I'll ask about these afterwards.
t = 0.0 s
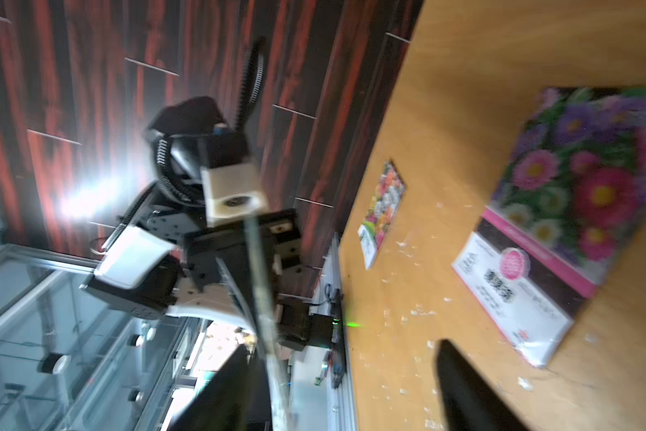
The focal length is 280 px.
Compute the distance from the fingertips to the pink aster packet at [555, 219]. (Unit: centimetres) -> It's 18.7 centimeters.
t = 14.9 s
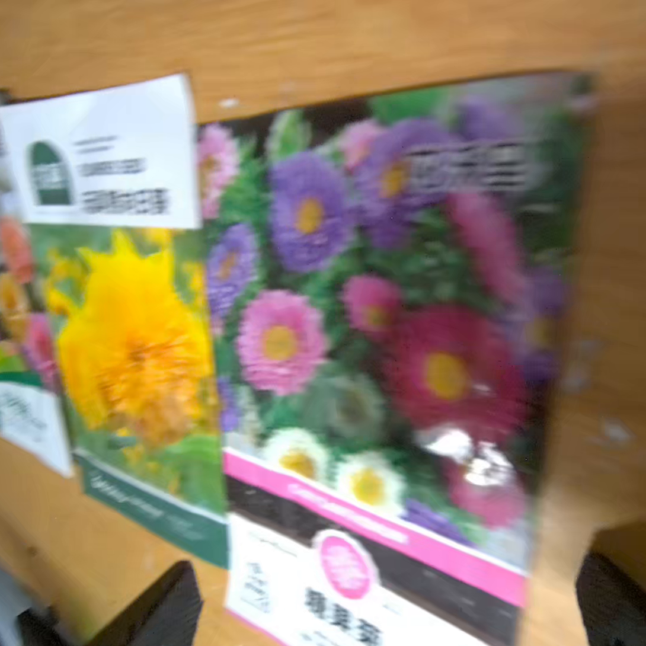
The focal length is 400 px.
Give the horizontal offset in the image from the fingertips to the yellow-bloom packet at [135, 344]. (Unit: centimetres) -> It comes to 10.2 centimeters to the left.
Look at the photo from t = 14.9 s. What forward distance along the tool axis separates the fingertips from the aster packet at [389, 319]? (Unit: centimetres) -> That'd be 3.6 centimeters.
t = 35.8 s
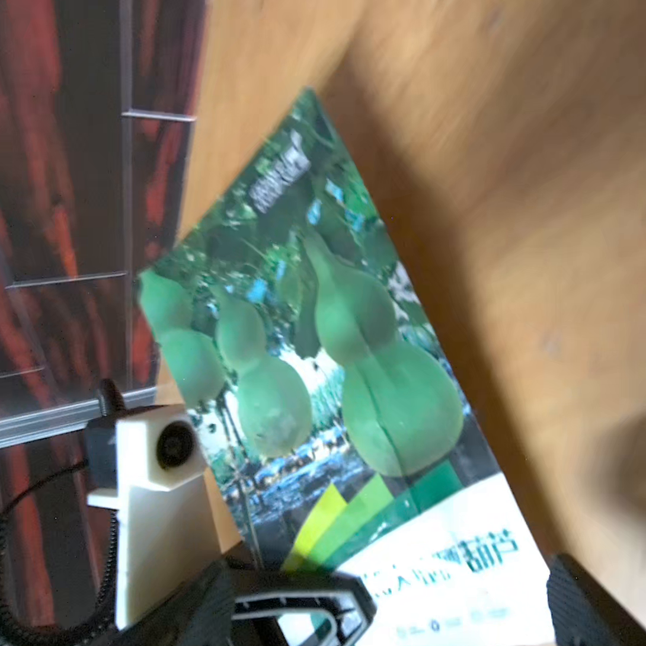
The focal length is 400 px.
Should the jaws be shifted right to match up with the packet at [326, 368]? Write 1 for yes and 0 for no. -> 0
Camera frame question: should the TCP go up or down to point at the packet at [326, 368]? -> Move up in the image.
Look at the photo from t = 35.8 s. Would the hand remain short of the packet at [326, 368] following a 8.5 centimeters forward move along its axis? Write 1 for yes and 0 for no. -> 0
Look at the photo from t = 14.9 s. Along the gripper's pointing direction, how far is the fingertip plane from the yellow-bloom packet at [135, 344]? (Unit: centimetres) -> Roughly 8.5 centimeters ahead of the tips.
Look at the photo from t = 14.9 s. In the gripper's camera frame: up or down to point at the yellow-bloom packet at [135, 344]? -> The gripper should go up.
